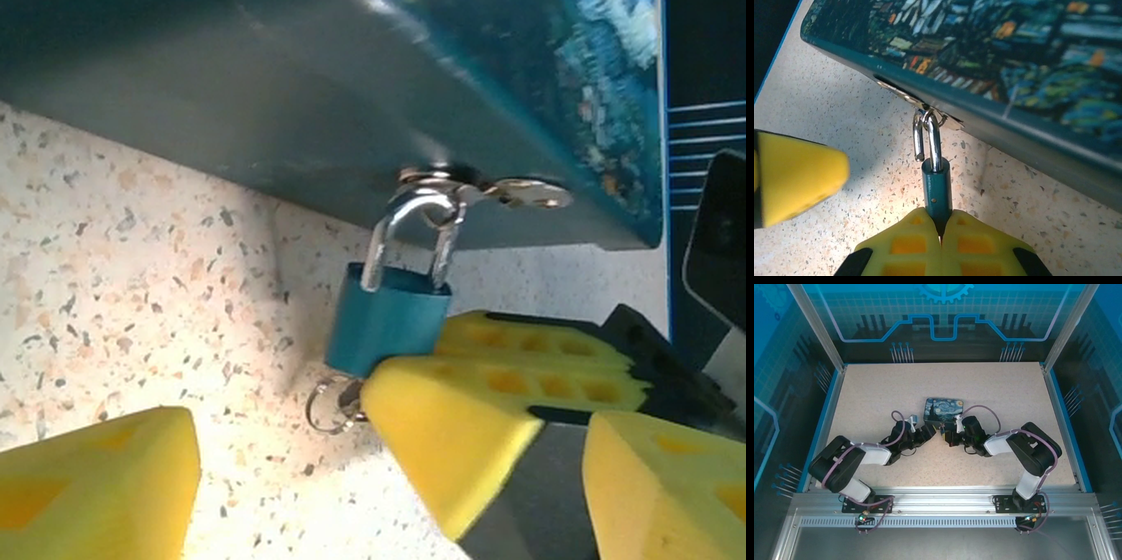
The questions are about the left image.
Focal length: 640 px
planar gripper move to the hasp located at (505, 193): right: 23 millimeters, up: 16 millimeters
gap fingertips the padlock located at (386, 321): 49 millimeters
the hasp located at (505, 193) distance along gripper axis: 52 millimeters
